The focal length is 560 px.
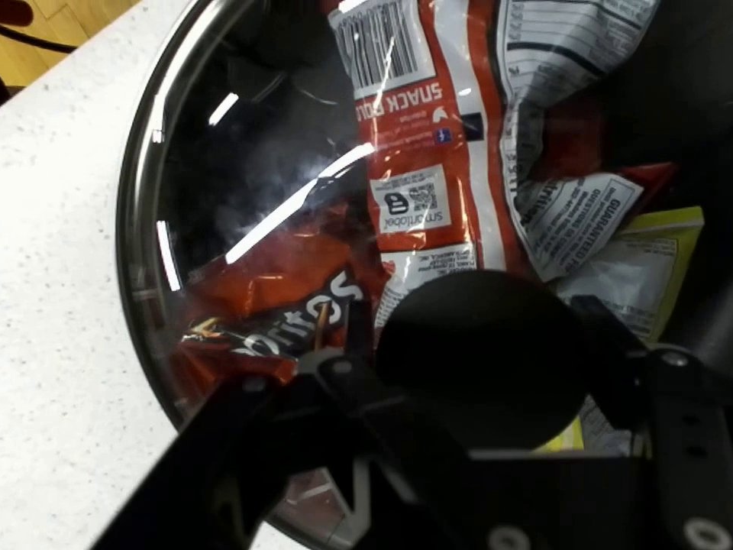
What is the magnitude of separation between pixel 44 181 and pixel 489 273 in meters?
0.244

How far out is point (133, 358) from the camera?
0.313 meters

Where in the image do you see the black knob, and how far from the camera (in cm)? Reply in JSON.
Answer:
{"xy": [479, 351], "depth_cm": 14.8}

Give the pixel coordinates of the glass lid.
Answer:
(140, 160)

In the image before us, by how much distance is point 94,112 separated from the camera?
0.269 m

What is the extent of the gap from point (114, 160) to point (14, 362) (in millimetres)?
143

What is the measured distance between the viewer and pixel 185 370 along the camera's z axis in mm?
232

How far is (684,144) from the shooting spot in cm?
22.9

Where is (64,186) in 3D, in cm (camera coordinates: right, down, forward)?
(-15.4, -4.5, 28.4)

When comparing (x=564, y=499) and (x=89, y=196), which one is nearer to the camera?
(x=564, y=499)

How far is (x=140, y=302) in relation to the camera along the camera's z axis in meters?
0.225

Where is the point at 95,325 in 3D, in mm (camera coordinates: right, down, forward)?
(-150, 28, 309)

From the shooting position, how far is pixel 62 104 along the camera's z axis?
0.884 ft

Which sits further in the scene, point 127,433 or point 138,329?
point 127,433

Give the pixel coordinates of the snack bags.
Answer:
[426,153]

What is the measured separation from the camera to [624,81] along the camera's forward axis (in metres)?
0.226

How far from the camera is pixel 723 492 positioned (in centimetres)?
7.6

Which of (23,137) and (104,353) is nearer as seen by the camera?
(23,137)

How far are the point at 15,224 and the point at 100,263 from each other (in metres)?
0.049

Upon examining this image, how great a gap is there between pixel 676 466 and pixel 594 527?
15 mm
